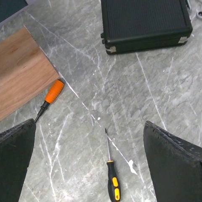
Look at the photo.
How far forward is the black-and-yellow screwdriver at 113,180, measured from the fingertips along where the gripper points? 0.031 meters
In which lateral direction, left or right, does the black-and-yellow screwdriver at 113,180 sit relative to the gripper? right
